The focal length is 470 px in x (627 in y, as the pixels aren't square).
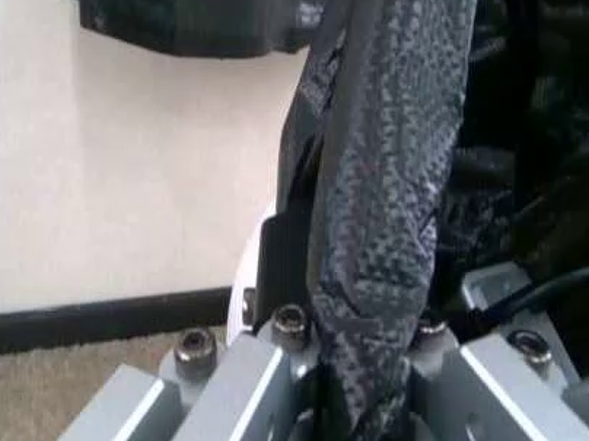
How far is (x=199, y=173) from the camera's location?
54.8 cm

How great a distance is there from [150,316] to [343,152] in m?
0.576

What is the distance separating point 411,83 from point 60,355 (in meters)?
0.601

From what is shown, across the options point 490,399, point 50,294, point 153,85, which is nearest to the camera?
point 490,399

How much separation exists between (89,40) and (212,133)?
148mm

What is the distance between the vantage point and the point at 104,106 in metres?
0.465

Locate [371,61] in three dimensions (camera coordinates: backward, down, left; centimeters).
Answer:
(-9.3, -2.4, -1.5)

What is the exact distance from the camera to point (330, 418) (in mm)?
89

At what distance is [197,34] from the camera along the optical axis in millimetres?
354

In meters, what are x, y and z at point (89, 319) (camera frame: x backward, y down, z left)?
(-0.586, 0.093, 0.256)

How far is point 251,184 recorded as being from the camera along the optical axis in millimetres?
581

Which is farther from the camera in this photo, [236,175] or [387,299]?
[236,175]

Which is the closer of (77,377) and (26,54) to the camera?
(26,54)

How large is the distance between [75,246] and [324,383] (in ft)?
1.672

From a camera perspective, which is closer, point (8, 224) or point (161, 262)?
point (8, 224)

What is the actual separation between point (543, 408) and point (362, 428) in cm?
3.0

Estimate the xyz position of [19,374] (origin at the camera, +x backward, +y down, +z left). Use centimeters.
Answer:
(-55.1, 13.7, 32.4)

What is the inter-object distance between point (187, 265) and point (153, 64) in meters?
0.217

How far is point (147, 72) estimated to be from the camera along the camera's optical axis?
466mm

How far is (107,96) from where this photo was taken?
18.17 inches

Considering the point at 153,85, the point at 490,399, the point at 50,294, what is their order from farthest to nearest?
the point at 50,294 > the point at 153,85 > the point at 490,399

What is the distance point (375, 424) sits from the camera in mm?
86

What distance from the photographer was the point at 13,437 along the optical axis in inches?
20.10
